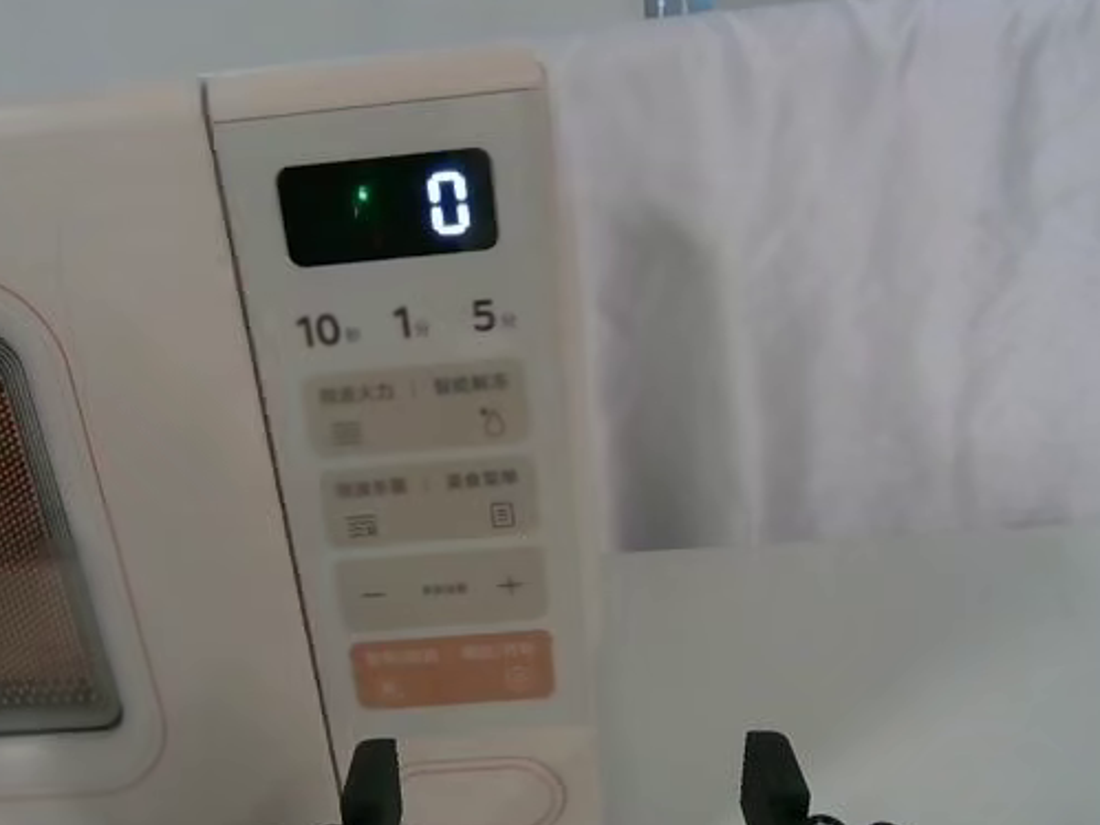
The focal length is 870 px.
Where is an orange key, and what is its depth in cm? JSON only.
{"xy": [455, 669], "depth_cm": 25.2}
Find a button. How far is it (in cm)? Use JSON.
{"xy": [481, 795], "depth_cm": 26.8}
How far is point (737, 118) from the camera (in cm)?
51.5
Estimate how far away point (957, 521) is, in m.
0.593
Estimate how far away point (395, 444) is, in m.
0.230
